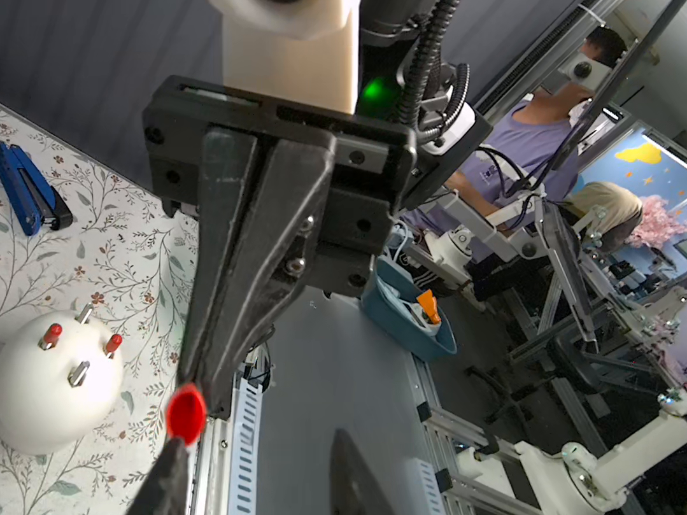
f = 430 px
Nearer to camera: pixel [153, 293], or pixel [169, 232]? Pixel [153, 293]
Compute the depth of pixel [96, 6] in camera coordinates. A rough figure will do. About 0.58m
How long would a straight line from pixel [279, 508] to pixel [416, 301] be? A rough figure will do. About 0.64m
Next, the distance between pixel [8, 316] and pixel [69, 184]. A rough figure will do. About 0.25m
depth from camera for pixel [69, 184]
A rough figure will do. About 0.60m
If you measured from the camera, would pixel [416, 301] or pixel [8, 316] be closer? Pixel [8, 316]
